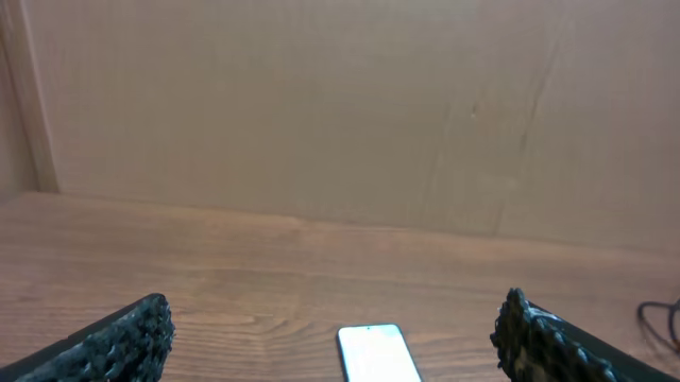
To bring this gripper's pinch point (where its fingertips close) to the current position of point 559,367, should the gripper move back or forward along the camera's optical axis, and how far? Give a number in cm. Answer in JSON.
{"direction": "back", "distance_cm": 2.2}

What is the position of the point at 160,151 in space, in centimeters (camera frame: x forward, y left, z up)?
(59.7, 31.3, 7.0)

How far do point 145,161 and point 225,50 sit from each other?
0.246 m

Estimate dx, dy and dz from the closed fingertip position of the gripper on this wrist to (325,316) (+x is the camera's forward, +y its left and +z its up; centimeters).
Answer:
(33.0, 1.8, -12.1)

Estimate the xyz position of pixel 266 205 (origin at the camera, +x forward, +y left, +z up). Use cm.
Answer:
(63.7, 13.8, -2.5)

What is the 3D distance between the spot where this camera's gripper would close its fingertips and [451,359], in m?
0.351

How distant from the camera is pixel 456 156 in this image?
60.2 cm

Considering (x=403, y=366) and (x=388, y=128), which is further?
(x=388, y=128)

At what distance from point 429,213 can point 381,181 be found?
0.112 m

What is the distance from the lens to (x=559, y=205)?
63.8 cm

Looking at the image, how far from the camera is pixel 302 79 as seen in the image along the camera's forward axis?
1.816 feet

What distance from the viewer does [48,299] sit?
0.401m

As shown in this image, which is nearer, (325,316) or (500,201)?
(325,316)

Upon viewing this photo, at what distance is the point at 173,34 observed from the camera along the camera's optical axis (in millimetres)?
528

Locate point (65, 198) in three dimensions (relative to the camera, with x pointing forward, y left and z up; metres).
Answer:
(0.615, 0.496, -0.013)

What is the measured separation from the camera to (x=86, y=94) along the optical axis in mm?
562

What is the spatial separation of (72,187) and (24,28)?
0.862 ft

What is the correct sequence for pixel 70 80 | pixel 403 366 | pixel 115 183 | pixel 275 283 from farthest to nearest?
pixel 115 183, pixel 70 80, pixel 275 283, pixel 403 366

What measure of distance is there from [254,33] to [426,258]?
1.468ft

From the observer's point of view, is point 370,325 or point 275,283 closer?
point 370,325

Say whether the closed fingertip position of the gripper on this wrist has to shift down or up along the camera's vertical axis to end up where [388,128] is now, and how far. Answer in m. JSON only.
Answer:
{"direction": "up", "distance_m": 0.140}

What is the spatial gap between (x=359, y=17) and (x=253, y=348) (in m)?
0.474

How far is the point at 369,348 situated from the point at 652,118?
24.01 inches

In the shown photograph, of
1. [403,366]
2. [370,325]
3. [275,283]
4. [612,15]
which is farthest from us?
[612,15]

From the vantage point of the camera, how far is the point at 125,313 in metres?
0.078

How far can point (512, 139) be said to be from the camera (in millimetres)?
591

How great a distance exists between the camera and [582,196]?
2.074ft
